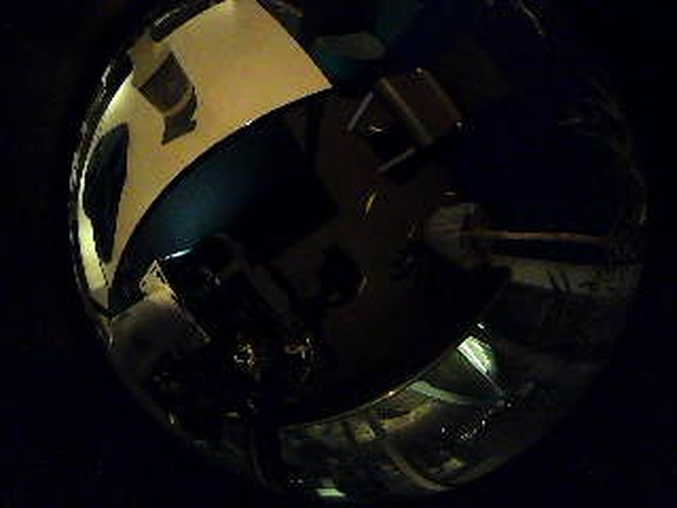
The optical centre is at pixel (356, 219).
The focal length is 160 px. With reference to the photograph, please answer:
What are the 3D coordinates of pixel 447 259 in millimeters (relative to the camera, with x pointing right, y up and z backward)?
(738, -381, -1186)

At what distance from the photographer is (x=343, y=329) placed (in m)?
1.078

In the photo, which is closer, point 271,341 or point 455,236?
point 271,341

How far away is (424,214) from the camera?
1.354 metres

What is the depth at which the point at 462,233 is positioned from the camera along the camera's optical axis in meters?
0.946

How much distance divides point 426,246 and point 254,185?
1.425m

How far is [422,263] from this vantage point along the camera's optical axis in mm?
1339

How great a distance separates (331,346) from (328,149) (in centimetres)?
153.7

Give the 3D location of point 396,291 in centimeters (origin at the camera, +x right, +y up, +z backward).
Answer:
(32.3, -66.3, -125.3)

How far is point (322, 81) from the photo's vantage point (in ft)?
0.776

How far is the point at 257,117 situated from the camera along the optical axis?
7.94 inches

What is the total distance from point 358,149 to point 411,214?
2.261 ft

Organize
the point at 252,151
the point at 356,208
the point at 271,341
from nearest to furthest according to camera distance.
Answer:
the point at 271,341 < the point at 252,151 < the point at 356,208

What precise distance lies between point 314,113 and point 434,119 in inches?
30.30

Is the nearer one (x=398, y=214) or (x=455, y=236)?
(x=455, y=236)

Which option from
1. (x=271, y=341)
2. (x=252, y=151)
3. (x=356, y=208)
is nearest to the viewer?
(x=271, y=341)

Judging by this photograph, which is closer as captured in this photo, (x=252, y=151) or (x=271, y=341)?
(x=271, y=341)

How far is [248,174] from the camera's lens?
0.828 m

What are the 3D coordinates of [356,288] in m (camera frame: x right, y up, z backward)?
(-0.018, -0.567, -1.122)

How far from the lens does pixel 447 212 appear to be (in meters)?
1.183

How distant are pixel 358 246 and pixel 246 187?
0.844 meters

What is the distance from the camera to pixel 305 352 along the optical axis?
575mm

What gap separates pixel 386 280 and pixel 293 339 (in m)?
0.823
